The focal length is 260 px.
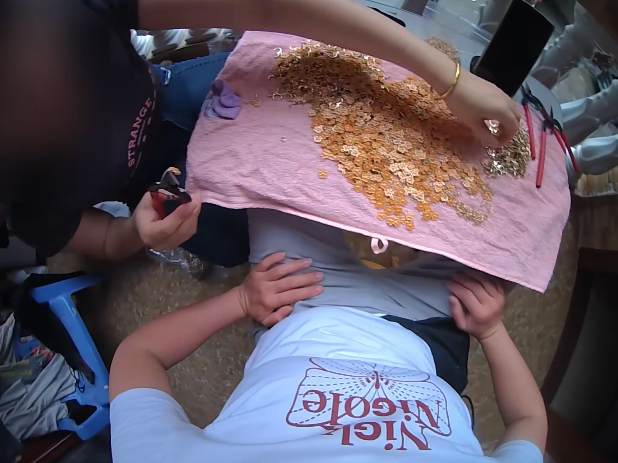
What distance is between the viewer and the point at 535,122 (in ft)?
0.87

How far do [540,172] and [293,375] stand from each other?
43.3cm

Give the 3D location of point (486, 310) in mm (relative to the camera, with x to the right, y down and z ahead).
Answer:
(265, 119, 303)

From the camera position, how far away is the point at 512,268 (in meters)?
0.28

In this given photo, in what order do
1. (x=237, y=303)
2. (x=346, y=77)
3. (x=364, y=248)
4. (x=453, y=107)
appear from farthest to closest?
(x=364, y=248)
(x=237, y=303)
(x=346, y=77)
(x=453, y=107)

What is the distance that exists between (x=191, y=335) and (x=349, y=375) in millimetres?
254

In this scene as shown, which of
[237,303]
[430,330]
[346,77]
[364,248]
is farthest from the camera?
[364,248]

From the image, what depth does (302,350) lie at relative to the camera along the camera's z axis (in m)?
0.28

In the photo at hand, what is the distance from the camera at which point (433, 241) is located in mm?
294

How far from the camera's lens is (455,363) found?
30.6cm

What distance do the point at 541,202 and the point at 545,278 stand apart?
0.387ft

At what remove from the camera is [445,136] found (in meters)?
0.29

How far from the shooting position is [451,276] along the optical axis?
35.8 centimetres

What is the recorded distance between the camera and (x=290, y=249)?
38.2cm

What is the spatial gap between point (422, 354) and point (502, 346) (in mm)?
160

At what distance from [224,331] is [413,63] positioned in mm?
970

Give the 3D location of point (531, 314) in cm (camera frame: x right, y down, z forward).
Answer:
(93.8, 35.6, 73.3)

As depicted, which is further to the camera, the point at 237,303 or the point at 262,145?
the point at 237,303

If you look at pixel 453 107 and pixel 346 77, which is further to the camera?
pixel 346 77

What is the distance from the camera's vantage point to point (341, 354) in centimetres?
26.5

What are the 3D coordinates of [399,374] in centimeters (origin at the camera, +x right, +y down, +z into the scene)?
(8.9, 14.5, 21.7)

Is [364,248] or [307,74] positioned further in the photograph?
[364,248]

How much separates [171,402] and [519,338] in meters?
1.19
